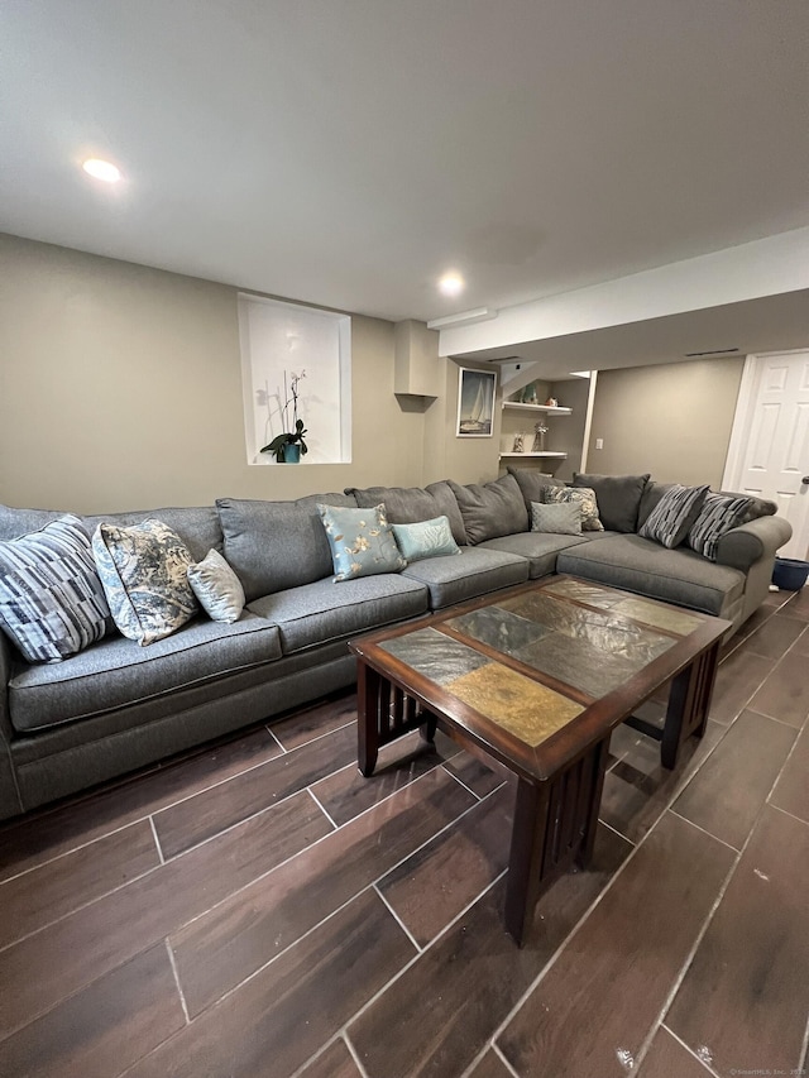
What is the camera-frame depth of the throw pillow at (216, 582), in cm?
185.4
